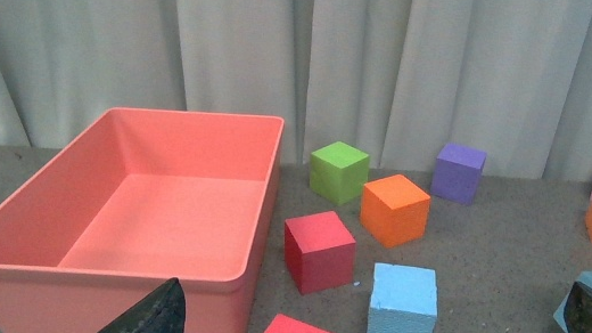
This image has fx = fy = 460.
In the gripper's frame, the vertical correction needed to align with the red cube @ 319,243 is 7.6 inches down.
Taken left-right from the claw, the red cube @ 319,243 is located 0.7 inches to the left.
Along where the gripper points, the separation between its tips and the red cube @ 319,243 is 12.4 inches.
